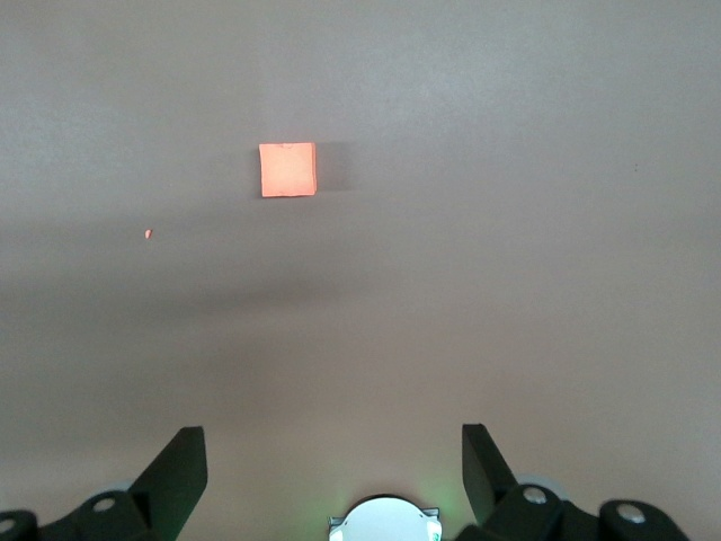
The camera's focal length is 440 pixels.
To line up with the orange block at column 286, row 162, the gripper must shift left.
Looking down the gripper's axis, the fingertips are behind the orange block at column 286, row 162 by 37 centimetres.
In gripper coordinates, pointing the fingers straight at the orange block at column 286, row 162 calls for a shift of 8 centimetres left and 15 centimetres up.
